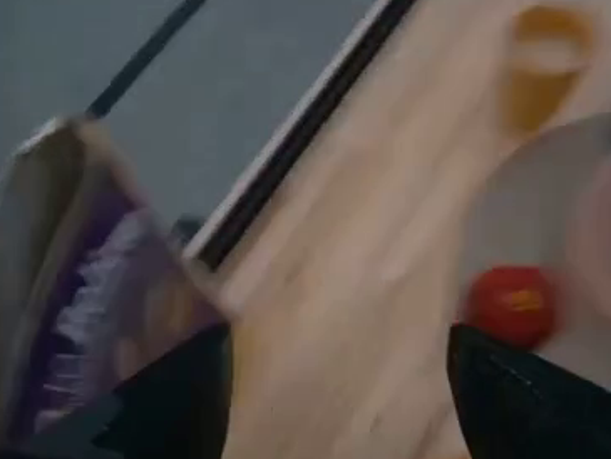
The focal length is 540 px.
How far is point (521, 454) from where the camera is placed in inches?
3.04

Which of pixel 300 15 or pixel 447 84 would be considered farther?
pixel 300 15

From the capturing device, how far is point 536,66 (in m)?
0.508

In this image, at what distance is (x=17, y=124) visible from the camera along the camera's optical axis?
171.0 centimetres

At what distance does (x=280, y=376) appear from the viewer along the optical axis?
468 mm

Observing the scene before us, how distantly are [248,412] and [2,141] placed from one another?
61.96 inches

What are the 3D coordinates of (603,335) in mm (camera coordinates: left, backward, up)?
(-254, -456, -91)

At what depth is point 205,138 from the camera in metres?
1.679

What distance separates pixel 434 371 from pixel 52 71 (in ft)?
5.786

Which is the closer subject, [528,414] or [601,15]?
[528,414]

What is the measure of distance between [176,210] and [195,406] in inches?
60.67

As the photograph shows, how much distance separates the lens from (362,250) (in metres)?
0.516

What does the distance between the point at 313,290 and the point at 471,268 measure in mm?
146

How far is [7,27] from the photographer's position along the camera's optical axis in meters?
1.915

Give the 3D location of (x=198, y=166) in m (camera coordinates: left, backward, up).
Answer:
(0.322, -1.637, 0.186)

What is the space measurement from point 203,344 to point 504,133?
0.531m

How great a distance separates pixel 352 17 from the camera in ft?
6.057

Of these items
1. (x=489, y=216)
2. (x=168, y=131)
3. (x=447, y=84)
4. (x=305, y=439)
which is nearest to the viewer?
(x=305, y=439)

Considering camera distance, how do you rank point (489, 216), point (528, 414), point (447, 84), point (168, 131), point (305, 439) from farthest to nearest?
point (168, 131), point (447, 84), point (489, 216), point (305, 439), point (528, 414)

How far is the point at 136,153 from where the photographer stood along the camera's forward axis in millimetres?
1685

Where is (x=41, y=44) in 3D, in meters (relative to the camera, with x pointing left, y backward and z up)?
(0.902, -1.865, 0.629)

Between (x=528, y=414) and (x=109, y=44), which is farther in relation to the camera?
(x=109, y=44)

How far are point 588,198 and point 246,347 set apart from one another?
31.9cm
